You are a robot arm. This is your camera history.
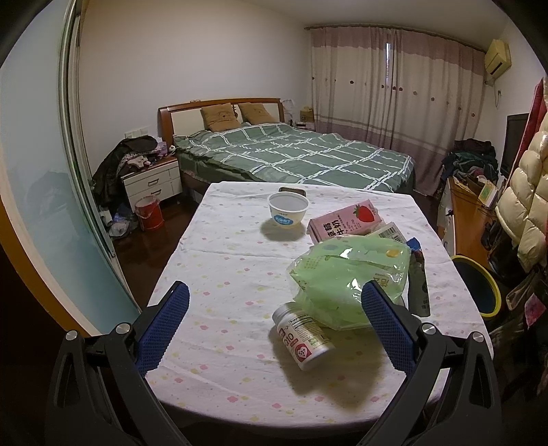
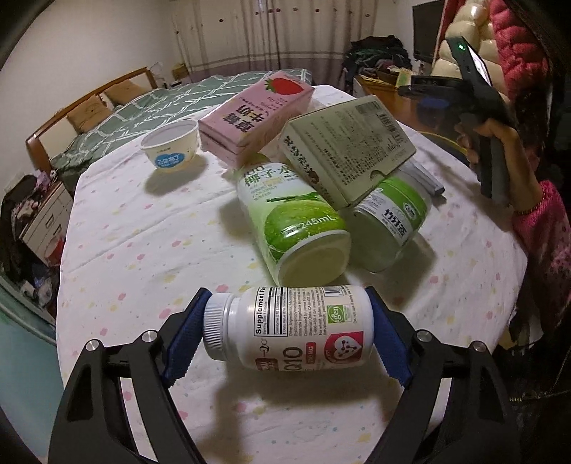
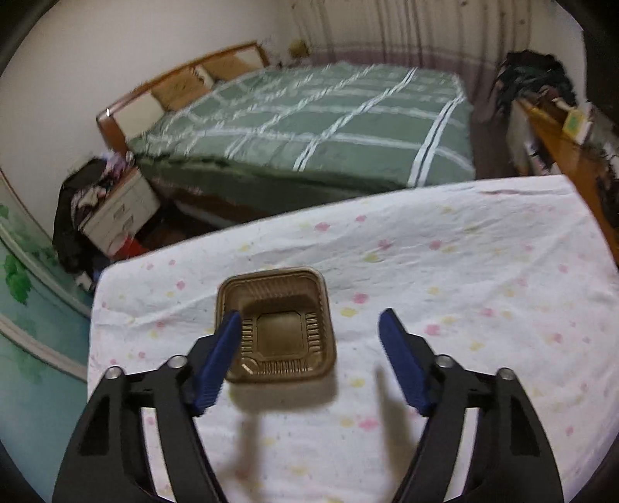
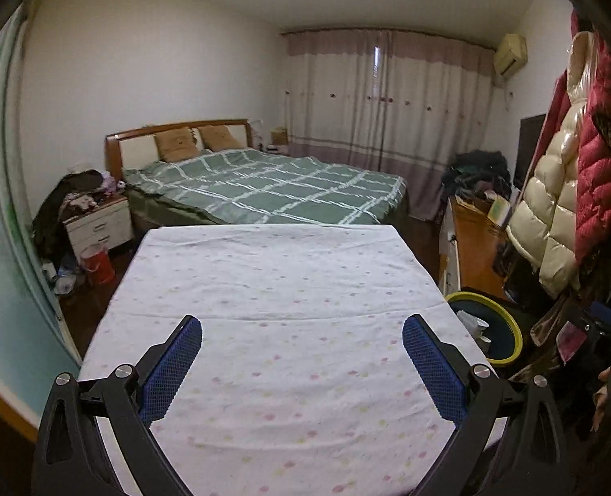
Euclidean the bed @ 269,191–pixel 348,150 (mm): 2032
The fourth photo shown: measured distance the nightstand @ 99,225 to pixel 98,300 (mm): 587
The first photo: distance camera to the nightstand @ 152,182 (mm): 1734
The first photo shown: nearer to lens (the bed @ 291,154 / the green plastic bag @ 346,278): green plastic bag
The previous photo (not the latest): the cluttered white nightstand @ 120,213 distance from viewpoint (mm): 1255
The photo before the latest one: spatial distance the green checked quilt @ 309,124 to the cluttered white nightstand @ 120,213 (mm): 1393
